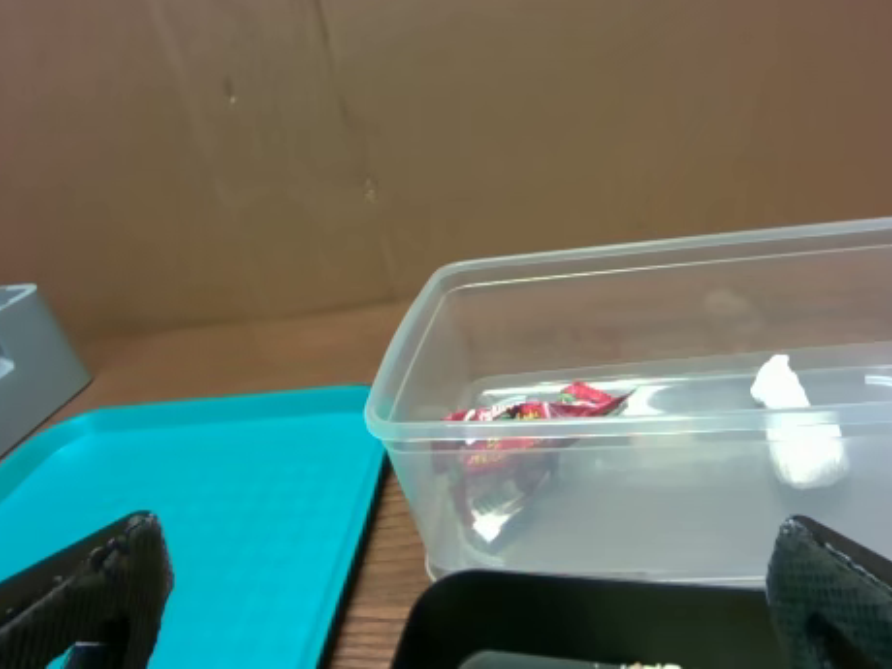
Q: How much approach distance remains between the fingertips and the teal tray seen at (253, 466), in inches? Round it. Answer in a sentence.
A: The forward distance from the fingertips along the gripper's pointing direction to the teal tray seen at (253, 466) is 11 inches.
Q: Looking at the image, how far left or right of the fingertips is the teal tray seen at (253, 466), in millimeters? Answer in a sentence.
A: Lining my fingers up with the teal tray seen at (253, 466) takes a sideways move of 148 millimeters to the left.
